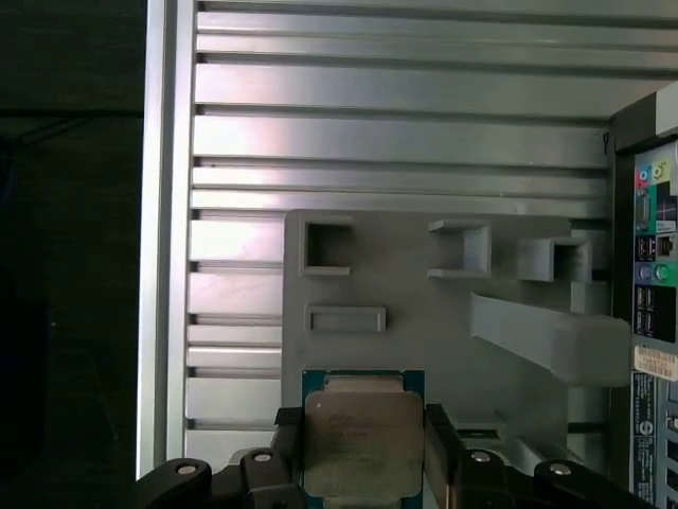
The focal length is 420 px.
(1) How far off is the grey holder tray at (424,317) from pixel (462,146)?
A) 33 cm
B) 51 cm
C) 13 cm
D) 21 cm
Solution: C)
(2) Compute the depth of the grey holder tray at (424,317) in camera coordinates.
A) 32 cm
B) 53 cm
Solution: A)
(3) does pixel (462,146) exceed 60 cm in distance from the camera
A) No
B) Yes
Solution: A)
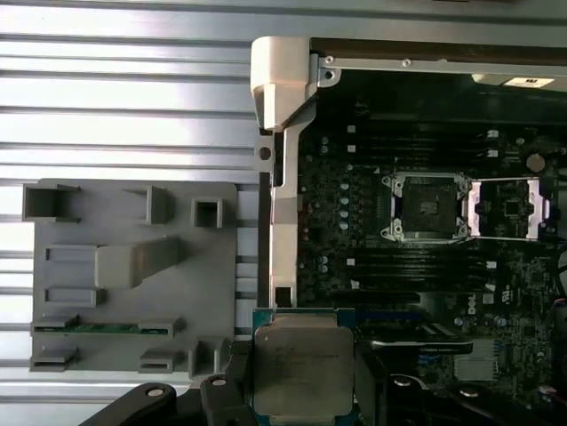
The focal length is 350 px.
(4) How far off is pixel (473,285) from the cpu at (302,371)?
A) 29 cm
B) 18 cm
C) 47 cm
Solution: A)
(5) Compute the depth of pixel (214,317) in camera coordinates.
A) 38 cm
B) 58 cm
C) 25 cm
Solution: A)
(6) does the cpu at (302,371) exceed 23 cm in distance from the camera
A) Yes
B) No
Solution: B)
